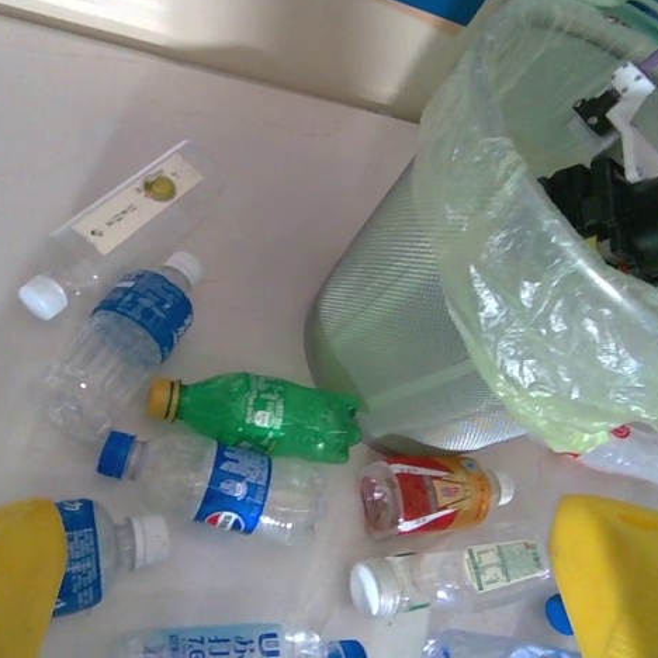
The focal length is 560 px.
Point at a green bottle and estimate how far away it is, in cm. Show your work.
Position in the image: (270, 415)
Edge pixels: (151, 387), (360, 437)
Apparent span = √((360 − 151)² + (437 − 387)²) = 215 px
Physical span ≈ 16.3 cm
Depth = focal length × physical span / apparent span = 560 × 16.3 / 215 = 42.5 cm
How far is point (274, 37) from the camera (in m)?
0.645
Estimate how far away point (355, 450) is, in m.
0.477
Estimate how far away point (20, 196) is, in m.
0.466
